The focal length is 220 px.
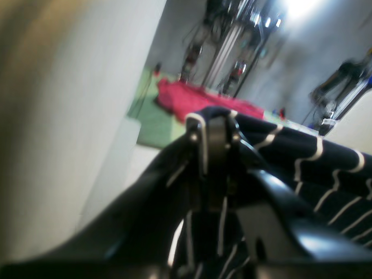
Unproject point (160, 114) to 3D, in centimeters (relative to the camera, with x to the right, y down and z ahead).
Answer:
(-10.2, -9.9, 92.8)

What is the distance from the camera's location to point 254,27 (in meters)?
1.254

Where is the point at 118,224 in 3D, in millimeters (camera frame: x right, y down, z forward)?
(-17, 22, 60)

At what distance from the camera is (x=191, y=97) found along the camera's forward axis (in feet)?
3.846

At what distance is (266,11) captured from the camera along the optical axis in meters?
1.207

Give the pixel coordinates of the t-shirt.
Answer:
(354, 177)

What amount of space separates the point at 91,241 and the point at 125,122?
774 millimetres

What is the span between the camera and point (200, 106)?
1.135 m

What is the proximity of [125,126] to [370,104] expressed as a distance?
1006mm

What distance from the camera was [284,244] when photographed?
0.055m

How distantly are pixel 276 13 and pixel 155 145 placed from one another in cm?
105.6

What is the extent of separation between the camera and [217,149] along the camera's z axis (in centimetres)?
10.0

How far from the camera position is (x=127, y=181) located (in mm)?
600

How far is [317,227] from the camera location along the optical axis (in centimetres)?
5.4
